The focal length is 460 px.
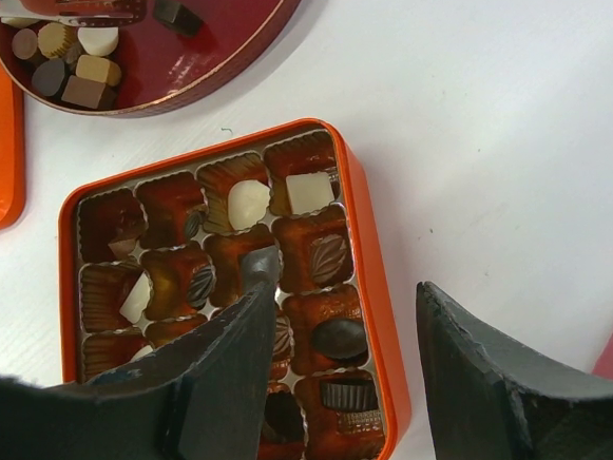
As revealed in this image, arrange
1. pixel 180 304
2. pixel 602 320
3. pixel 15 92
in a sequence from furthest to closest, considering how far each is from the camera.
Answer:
pixel 15 92 → pixel 180 304 → pixel 602 320

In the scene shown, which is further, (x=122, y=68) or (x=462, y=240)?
(x=122, y=68)

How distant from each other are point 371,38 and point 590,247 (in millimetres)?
194

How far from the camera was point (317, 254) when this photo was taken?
273mm

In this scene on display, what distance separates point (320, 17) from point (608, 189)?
0.731 feet

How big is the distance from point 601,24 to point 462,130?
104 millimetres

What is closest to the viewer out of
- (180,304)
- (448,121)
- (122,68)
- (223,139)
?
(448,121)

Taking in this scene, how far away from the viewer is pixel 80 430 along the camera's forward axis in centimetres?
4.9

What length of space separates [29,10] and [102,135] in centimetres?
9.9

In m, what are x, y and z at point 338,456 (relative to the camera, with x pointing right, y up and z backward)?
(0.016, -0.114, -0.226)

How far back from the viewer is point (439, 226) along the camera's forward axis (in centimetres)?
27.1

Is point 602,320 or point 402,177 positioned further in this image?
point 402,177

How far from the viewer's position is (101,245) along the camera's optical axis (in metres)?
0.301

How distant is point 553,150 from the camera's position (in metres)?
0.257

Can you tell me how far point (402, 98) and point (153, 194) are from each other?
171mm

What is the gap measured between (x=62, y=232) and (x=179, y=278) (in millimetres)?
74

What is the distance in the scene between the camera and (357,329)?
0.251m

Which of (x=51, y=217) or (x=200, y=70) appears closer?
(x=200, y=70)

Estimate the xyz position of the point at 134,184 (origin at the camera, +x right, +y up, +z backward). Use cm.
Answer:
(-10.4, 2.8, -28.8)

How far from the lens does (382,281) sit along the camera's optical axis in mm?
260

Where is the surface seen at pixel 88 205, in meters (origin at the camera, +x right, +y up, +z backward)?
(-0.134, 0.015, -0.296)

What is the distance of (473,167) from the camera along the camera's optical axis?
27.1 centimetres

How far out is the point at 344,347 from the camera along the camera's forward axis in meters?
0.251
